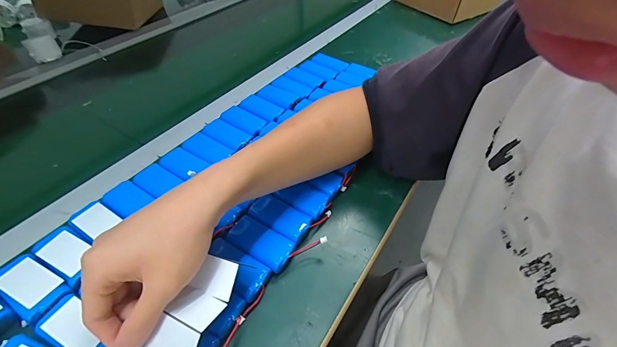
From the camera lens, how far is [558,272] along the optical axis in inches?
7.96

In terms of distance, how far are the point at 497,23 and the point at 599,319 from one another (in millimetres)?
236

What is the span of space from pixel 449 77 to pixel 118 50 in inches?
26.12

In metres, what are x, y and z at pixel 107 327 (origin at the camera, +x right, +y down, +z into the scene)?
(-0.149, 0.114, 0.243)

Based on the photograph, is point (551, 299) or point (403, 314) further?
point (403, 314)

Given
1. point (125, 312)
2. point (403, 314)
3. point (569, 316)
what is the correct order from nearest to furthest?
point (569, 316), point (125, 312), point (403, 314)

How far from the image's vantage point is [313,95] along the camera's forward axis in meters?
0.515

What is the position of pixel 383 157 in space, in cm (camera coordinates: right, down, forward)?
(9.0, -1.9, 38.5)

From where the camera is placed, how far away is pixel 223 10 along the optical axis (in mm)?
828

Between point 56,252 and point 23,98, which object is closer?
point 56,252

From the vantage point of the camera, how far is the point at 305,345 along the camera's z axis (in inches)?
11.28

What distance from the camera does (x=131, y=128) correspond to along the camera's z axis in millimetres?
859

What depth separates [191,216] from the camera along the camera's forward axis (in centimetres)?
23.9

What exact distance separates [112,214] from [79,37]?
506 mm

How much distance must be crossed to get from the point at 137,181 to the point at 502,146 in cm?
38.7

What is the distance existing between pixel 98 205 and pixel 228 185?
0.620ft

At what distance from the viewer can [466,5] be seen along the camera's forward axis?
2.840ft

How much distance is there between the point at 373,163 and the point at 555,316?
259mm

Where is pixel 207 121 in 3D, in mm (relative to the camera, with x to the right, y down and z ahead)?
(-161, -83, 513)

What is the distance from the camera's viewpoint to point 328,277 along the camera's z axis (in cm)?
33.0

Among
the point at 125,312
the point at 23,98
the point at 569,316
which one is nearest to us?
the point at 569,316

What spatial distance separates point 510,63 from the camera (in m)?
0.259

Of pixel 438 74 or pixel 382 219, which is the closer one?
pixel 438 74
